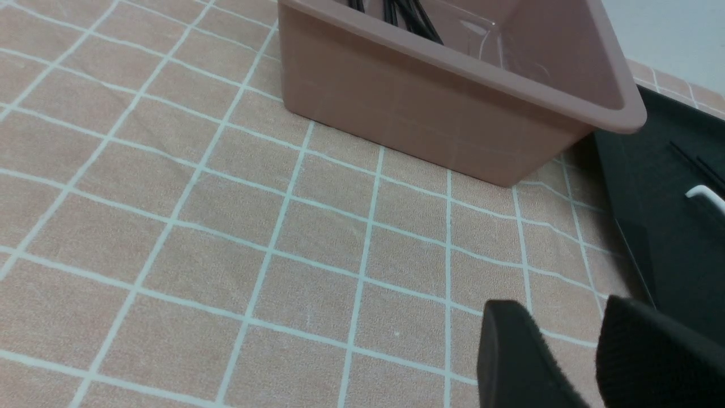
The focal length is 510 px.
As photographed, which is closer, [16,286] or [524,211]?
[16,286]

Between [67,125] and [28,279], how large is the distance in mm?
91

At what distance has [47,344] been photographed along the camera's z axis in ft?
0.618

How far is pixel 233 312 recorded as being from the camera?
0.221 metres

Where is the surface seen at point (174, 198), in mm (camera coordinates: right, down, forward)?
(-93, -6, 249)

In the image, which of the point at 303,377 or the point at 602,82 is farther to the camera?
the point at 602,82

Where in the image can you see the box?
(441,107)

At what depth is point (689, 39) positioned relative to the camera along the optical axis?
548mm

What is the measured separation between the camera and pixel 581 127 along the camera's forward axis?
27.7cm

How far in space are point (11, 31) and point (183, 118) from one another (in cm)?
10.9

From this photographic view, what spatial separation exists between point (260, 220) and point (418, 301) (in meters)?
0.089

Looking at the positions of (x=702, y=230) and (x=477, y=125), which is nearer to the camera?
(x=477, y=125)

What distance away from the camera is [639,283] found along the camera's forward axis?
1.057 ft

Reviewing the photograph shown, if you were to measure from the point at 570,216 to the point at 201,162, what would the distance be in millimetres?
238

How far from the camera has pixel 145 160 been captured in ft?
0.847

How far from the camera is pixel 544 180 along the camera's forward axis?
14.29 inches

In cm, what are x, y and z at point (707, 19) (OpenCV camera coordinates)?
(35.4, -19.7, 52.9)

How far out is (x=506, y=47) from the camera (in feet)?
1.554
